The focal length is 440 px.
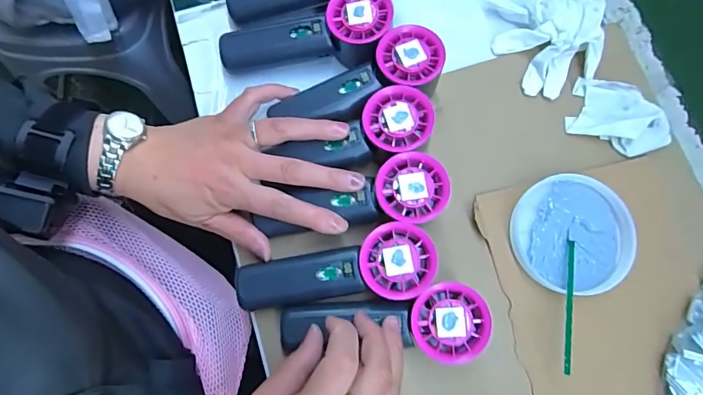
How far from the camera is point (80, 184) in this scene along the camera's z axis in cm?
33.8

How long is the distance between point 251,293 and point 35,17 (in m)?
0.588

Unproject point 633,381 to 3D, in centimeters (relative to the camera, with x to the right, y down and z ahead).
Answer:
(23.1, 15.1, 35.8)

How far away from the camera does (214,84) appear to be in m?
0.412

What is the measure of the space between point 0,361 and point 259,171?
0.651ft

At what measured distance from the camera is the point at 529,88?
413 mm

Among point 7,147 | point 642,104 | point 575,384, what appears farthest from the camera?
point 642,104

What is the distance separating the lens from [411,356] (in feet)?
1.258

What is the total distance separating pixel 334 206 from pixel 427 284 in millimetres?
95

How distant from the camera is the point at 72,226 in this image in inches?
14.90

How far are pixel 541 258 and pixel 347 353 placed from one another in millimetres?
205

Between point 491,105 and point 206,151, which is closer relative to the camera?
point 206,151

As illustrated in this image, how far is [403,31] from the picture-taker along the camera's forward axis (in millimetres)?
371

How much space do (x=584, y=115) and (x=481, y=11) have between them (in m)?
0.143

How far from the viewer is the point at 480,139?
40.3 cm

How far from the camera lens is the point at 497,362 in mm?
365

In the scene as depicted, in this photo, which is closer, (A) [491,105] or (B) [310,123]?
(B) [310,123]

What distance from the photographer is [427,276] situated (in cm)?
32.4

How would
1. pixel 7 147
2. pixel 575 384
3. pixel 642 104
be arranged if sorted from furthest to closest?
1. pixel 642 104
2. pixel 575 384
3. pixel 7 147

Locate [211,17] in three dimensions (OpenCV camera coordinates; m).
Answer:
(-0.137, -0.177, 0.427)

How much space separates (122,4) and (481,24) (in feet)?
1.799

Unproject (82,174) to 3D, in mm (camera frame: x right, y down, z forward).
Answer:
(-204, -17, 331)

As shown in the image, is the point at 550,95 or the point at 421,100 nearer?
the point at 421,100
